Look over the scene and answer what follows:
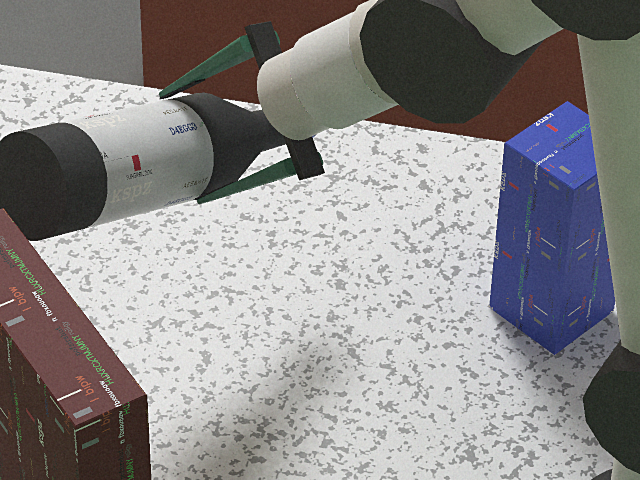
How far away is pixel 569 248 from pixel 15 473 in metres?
0.465

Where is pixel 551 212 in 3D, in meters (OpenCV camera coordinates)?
(0.173, -0.021, 1.854)

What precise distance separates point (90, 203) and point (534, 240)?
1.233ft

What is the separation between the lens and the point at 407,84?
63.38 inches

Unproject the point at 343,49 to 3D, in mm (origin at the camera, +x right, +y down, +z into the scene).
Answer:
(16, -126, 1647)

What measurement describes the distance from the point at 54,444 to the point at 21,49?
1872 mm

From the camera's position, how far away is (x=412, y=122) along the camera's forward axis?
10.553 ft

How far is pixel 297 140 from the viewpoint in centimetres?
172.4

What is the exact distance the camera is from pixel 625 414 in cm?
163.9

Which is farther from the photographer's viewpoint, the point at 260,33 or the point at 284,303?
the point at 284,303

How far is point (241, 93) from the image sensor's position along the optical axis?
3244mm

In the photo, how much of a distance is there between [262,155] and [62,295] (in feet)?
1.799

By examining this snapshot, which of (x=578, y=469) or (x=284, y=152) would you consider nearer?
(x=578, y=469)

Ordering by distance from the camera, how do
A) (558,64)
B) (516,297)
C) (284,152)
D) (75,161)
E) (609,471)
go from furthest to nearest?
(558,64) > (284,152) > (516,297) > (609,471) > (75,161)

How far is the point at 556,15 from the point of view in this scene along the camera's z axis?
1.453 metres

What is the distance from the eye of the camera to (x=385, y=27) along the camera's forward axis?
158.8 centimetres

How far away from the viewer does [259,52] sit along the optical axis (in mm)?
1723
